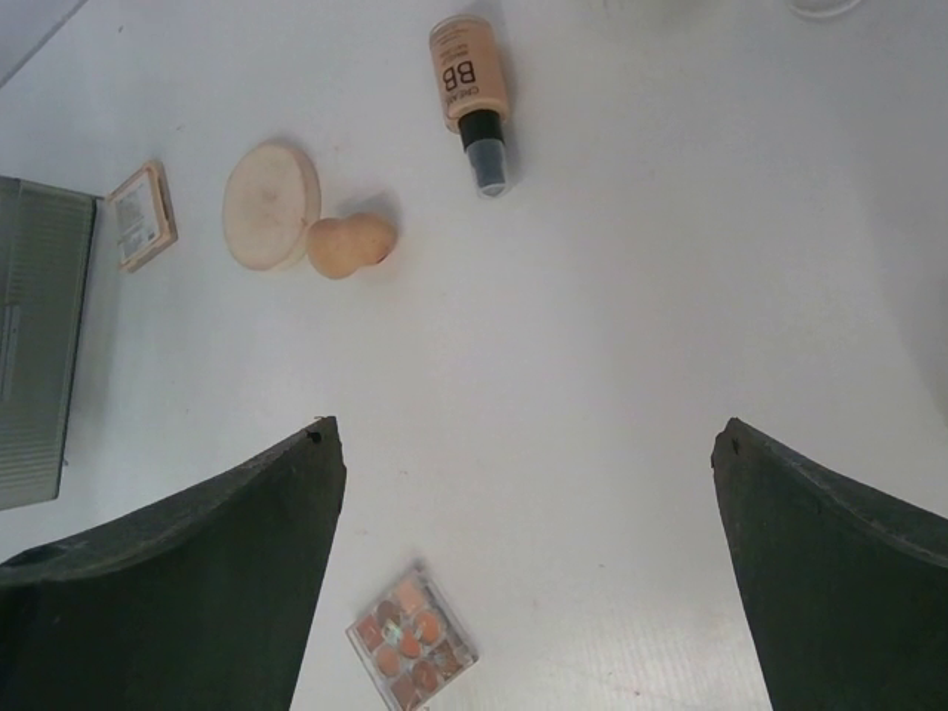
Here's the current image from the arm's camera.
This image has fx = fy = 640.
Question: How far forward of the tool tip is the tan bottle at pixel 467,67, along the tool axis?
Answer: The tan bottle at pixel 467,67 is 25.0 cm ahead.

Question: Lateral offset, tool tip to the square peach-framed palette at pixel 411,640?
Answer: It comes to 7.4 cm to the left.

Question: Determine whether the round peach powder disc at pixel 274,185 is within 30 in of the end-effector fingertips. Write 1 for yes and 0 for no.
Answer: 1

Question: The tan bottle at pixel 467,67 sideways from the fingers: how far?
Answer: Looks like 3.4 cm to the left.

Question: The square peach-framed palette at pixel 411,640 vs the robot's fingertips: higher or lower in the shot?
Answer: The square peach-framed palette at pixel 411,640 is lower in the shot.

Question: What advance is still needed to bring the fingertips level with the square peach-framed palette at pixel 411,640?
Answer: The square peach-framed palette at pixel 411,640: 2.7 cm.

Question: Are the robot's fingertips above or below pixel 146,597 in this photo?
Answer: In the photo, the robot's fingertips are above pixel 146,597.

